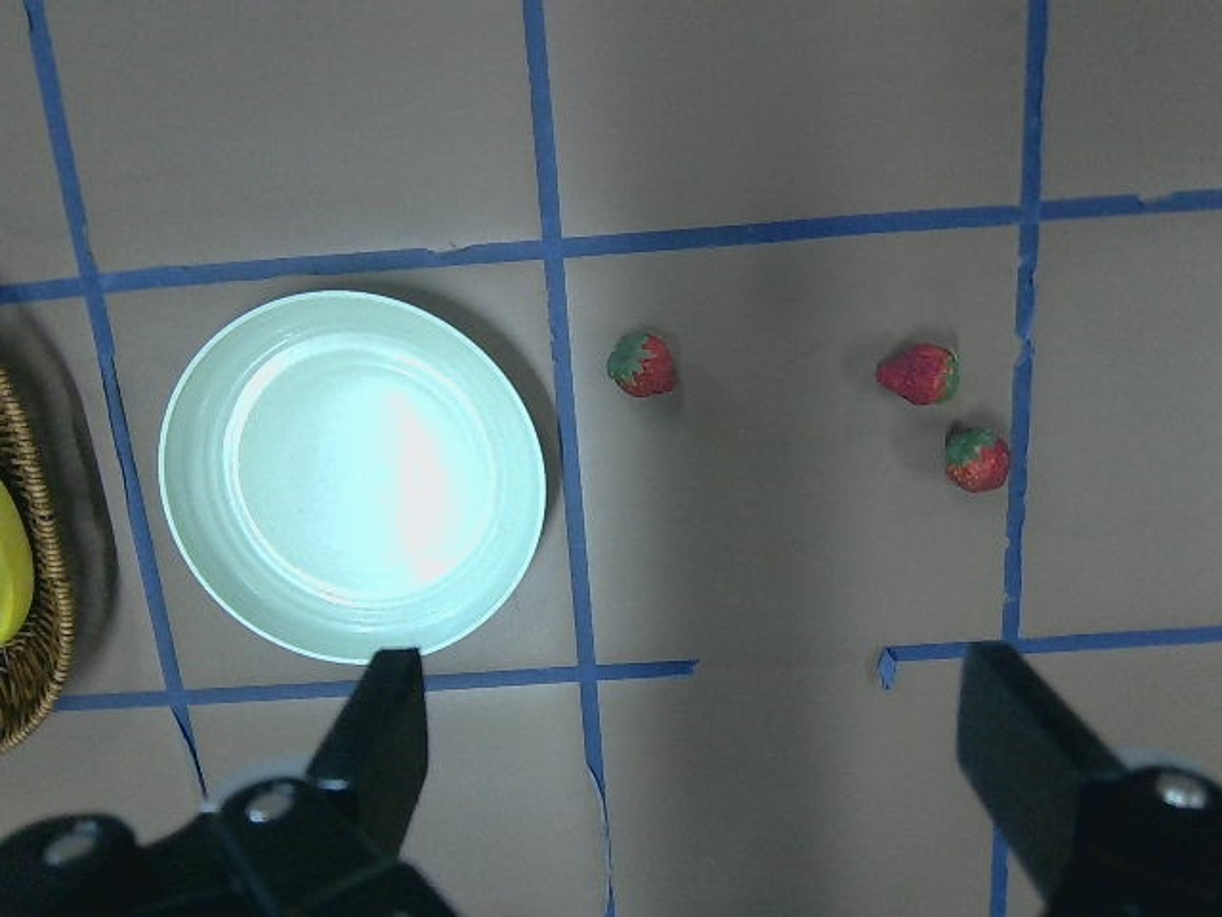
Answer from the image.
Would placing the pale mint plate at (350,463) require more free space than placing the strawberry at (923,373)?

Yes

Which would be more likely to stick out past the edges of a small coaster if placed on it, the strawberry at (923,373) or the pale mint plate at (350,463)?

The pale mint plate

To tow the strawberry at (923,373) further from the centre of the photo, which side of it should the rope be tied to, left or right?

Right

